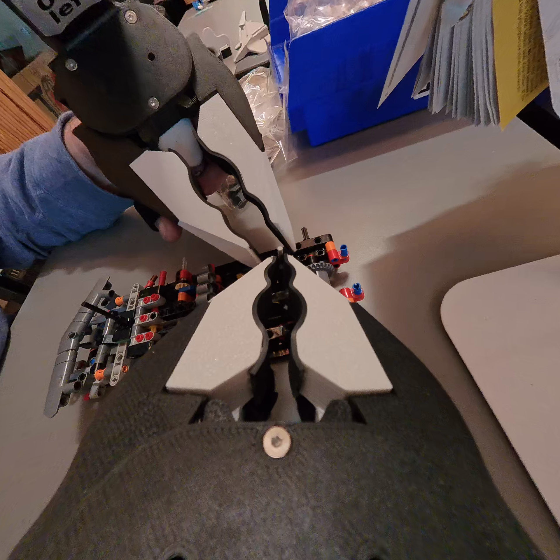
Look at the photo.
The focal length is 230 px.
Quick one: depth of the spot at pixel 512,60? 11.9 cm, roughly.
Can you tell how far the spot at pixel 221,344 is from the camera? Somewhere near 7.6 cm.
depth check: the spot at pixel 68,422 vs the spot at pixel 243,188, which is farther The spot at pixel 68,422 is deeper.
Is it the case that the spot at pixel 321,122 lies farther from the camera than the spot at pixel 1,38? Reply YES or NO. NO
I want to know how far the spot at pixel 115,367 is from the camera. It's 17.8 cm away.
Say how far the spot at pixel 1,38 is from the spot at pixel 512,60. roughly 374.3 cm
